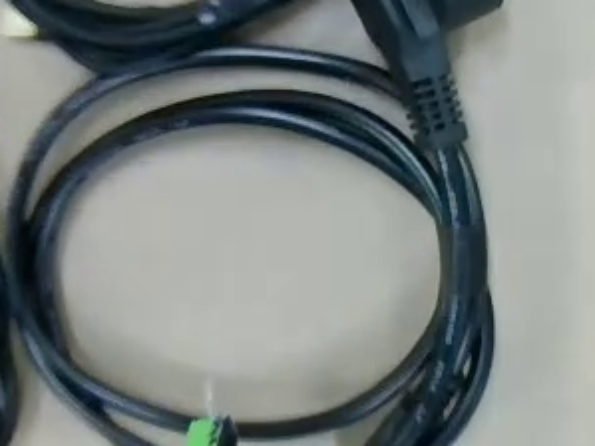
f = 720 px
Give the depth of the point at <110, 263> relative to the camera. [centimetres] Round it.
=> ~25 cm
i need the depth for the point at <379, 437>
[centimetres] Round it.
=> ~22 cm
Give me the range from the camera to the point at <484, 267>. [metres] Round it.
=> ~0.20 m
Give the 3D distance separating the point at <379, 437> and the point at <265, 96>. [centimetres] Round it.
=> ~11 cm
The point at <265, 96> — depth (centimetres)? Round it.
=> ~22 cm
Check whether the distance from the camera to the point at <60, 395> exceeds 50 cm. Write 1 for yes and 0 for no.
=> 0
